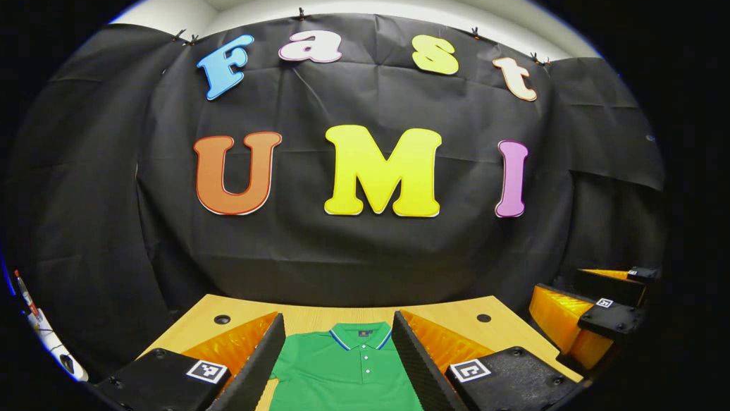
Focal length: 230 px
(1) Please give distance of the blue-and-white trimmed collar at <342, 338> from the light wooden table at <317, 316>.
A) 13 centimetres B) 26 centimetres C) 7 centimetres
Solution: A
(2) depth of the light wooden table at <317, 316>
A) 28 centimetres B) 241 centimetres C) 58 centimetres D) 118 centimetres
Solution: C
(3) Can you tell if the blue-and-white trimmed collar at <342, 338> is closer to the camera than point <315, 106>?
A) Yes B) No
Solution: A
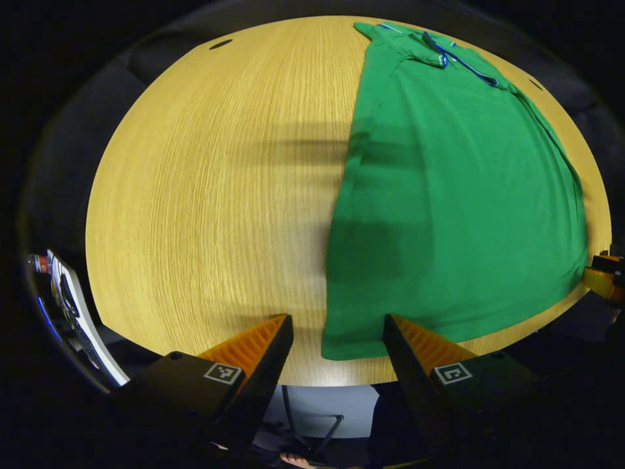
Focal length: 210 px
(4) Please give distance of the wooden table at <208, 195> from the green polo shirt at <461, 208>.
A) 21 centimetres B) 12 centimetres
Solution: A
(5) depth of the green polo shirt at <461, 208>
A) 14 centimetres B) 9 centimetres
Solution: A
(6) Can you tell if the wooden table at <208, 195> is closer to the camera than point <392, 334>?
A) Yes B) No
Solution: B
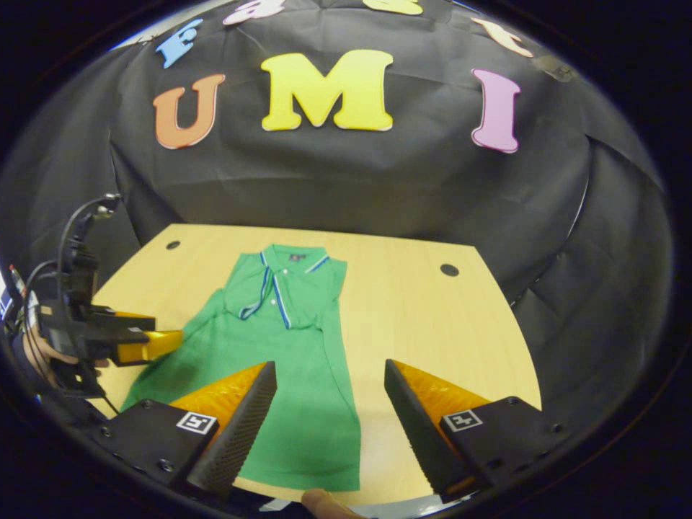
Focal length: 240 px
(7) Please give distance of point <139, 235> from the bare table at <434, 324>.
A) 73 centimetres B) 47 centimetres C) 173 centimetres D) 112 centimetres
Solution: D
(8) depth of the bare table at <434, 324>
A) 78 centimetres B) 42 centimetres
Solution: B
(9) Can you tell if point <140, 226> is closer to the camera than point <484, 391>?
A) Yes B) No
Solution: B
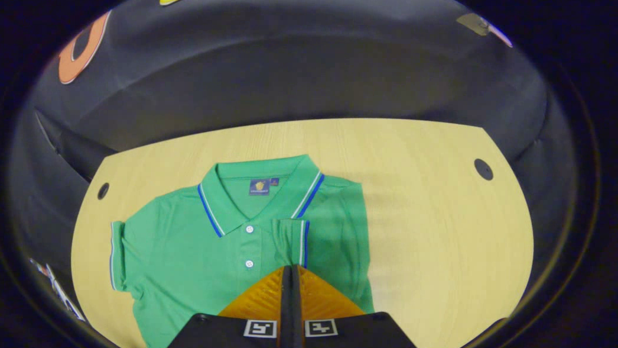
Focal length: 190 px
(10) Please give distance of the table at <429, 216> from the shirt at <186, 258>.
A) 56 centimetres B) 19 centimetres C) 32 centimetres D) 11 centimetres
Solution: C
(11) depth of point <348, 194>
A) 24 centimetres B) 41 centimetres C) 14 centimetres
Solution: A
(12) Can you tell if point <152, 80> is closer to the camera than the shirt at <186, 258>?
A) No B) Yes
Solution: A
